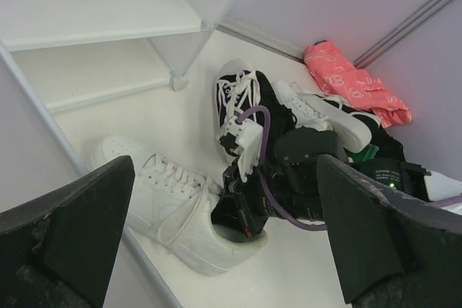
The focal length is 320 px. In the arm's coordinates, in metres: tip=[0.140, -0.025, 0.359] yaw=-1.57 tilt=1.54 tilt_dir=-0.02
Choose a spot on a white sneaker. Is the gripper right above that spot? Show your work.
White sneaker: at (174, 200)
Spot straight below the gripper: (65, 287)
Error right in the image ≈ 0.094 m
Error up in the image ≈ 0.104 m
Image right, in the arm's axes = (cos(yaw), sin(yaw)) = (cos(-1.57), sin(-1.57)) = (0.001, -1.000)
Image up, in the arm's axes = (-sin(yaw), cos(yaw)) = (1.000, 0.001)
Move = error right * image right + error up * image up = 0.094 * (0.001, -1.000) + 0.104 * (1.000, 0.001) = (0.104, -0.094) m
Target = tip + move = (0.140, -0.025) + (0.104, -0.094) = (0.244, -0.119) m
Length of the move = sqrt(0.104^2 + (-0.094)^2) = 0.140 m
Lined up (within 0.02 m)? 0.140 >= 0.02, so no
